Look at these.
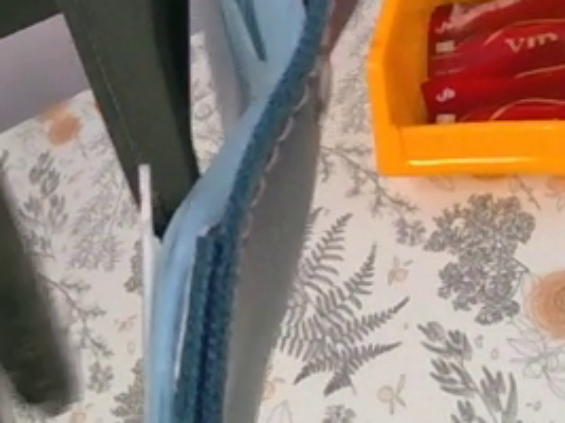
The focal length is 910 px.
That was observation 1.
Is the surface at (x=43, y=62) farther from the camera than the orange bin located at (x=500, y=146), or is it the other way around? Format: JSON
{"answer": "surface at (x=43, y=62)"}

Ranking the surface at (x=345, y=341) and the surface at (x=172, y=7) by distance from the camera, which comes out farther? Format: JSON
{"answer": "surface at (x=345, y=341)"}

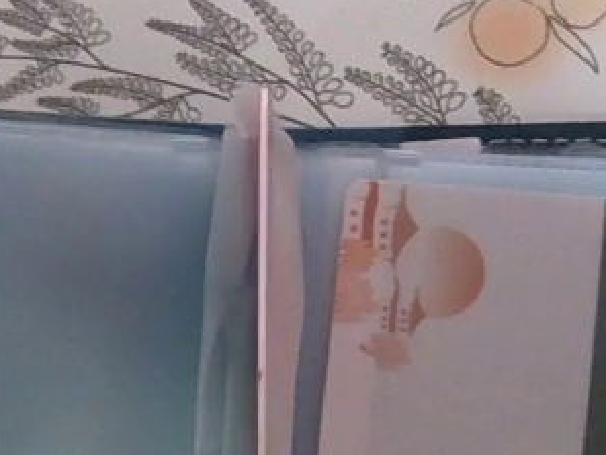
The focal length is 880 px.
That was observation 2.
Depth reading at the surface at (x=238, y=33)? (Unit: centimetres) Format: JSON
{"answer_cm": 14.2}

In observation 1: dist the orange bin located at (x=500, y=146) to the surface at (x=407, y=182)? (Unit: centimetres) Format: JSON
{"answer_cm": 7.0}

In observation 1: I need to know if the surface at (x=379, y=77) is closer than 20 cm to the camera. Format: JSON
{"answer": false}

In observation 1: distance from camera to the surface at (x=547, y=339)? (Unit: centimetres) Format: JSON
{"answer_cm": 47.8}

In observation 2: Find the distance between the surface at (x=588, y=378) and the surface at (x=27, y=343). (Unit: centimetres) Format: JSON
{"answer_cm": 7.6}

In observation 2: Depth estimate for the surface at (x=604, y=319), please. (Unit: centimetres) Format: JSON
{"answer_cm": 12.3}

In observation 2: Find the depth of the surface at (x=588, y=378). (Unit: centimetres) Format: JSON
{"answer_cm": 12.2}

